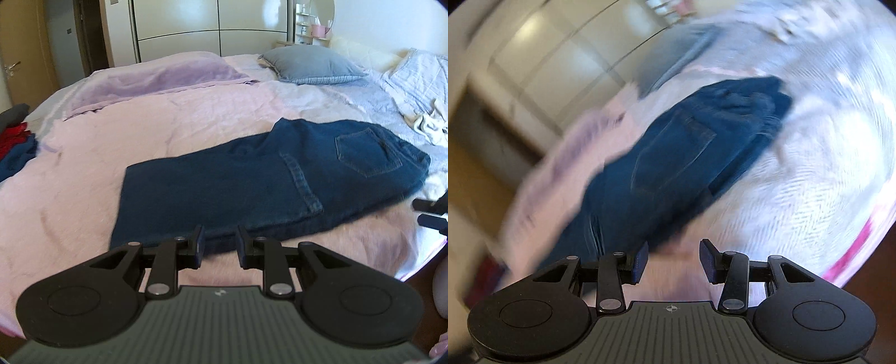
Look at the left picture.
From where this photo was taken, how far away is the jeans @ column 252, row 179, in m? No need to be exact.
0.27 meters
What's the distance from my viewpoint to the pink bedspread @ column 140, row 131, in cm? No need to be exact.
46 centimeters
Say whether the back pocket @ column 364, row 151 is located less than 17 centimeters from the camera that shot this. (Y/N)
N
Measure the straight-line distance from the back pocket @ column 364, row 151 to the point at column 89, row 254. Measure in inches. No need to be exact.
17 inches
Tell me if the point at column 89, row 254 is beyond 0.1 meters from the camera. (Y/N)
Y
